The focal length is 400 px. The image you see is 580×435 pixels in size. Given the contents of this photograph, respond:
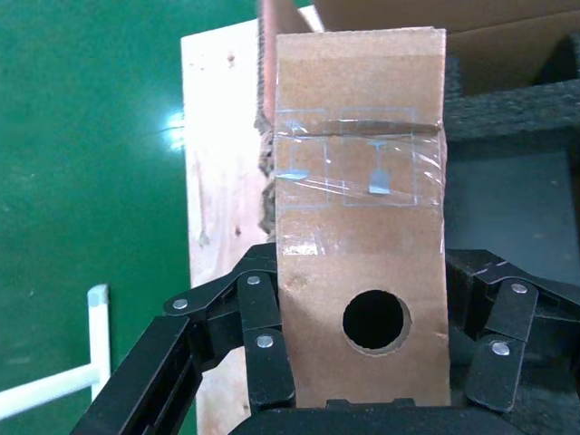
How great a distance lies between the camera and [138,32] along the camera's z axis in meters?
0.501

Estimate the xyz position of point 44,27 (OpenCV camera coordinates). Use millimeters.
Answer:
(-324, -253, 553)

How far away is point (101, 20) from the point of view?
1.708 ft

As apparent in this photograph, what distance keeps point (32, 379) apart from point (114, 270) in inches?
8.15

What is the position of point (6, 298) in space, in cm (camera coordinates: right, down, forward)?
(-39.0, 11.3, 57.5)

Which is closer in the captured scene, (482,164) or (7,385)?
(482,164)

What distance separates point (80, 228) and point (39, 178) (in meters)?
0.095

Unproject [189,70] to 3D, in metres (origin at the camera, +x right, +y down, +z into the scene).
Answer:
(-0.115, -0.171, 0.470)

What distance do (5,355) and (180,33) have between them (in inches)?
19.61

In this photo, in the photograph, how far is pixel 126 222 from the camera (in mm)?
506

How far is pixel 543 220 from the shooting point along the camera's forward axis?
340 millimetres

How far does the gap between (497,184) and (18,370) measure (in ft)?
2.140

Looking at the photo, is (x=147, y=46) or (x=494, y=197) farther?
(x=147, y=46)

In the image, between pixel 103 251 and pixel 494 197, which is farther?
pixel 103 251

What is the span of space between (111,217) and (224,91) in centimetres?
21.4

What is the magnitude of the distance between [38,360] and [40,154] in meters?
0.278

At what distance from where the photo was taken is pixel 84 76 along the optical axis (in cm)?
52.9

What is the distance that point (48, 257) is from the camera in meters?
0.550

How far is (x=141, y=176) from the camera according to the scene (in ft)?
1.635

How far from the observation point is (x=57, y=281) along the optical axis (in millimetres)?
545

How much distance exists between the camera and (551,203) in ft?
1.111
